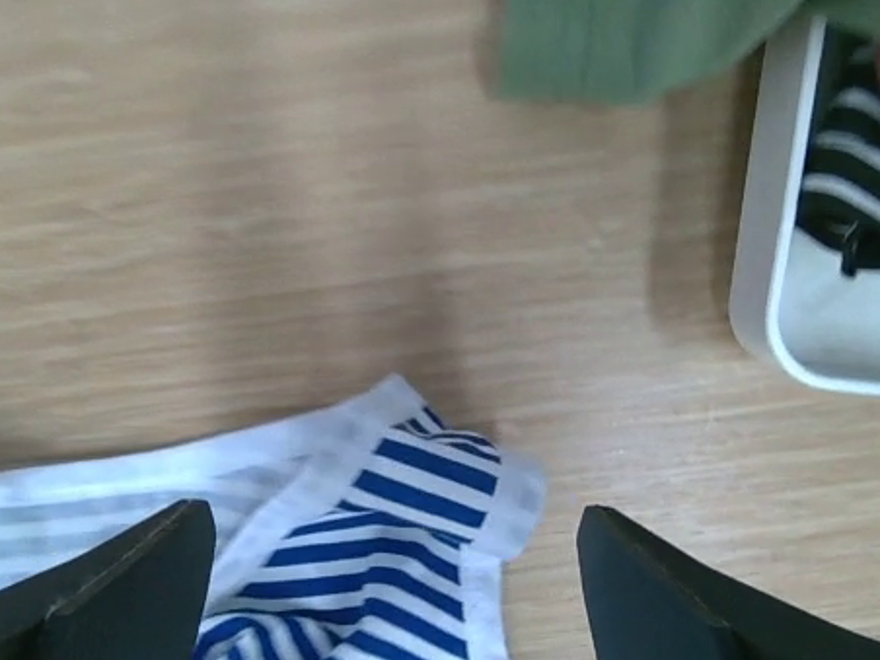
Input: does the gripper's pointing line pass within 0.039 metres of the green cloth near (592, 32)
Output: no
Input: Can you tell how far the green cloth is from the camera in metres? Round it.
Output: 0.19 metres from the camera.
